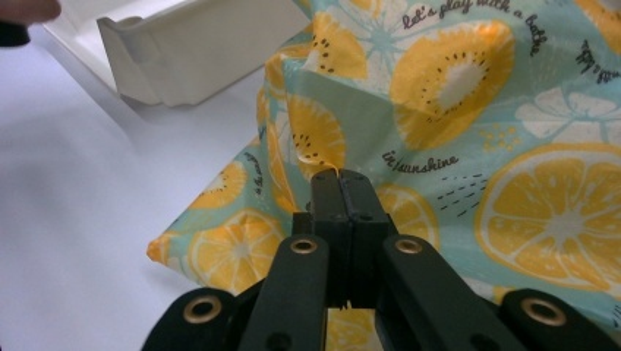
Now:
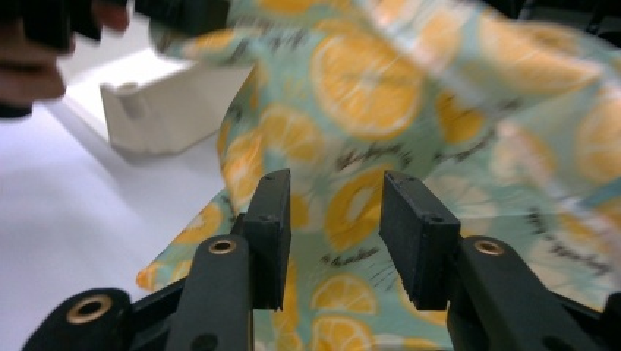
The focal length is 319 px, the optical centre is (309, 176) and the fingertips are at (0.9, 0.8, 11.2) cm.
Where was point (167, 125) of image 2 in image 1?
[181, 72]
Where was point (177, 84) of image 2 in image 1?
[187, 16]
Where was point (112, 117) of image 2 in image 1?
[116, 61]
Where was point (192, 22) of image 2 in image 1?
out of view
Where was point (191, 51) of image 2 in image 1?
out of view
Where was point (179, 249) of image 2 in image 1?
[196, 216]
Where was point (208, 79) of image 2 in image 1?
[222, 10]
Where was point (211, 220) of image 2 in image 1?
[233, 181]
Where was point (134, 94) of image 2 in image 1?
[137, 30]
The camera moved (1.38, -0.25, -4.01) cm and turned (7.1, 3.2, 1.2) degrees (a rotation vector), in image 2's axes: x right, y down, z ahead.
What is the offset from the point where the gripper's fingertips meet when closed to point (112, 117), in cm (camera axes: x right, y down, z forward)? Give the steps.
In image 1: (116, 61)
Lens distortion: small
Corrected for the turn = (116, 61) rotated by (-7.1, -3.2, -1.2) degrees = (96, 105)
Disparity in x = 96 - 112 = -16 px
Pixels from centre = 96 - 309 = -213 px
Depth = (focal length * move right - pixels from centre * move ahead) / disparity = (319 * 1.38 - (-213) * (-4.01)) / (-16) = (440.22 - 854.13) / (-16) = -413.91 / (-16) = 25.9 cm
Right of the camera ~ -16.2 cm
Down from the camera ~ -4.8 cm
From the fingertips = (right, down, depth) - fingertips = (-16.2, -4.8, 25.9) - (0.9, 0.8, 11.2) = (-17.1, -5.6, 14.7) cm
Between the fingers? no
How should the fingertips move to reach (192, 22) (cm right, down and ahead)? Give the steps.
In image 1: out of view, so can't triangulate
Estimated depth ~ 15.0 cm
Right of the camera = (x - centre x) * depth / focal length = (192 - 309) * 15.0 / 319 = -5.5 cm
Down from the camera = (y - centre y) * depth / focal length = (22 - 176) * 15.0 / 319 = -7.2 cm
From the fingertips = (right, down, depth) - fingertips = (-5.5, -7.2, 15.0) - (0.9, 0.8, 11.2) = (-6.4, -8.0, 3.8) cm
Between the fingers? no
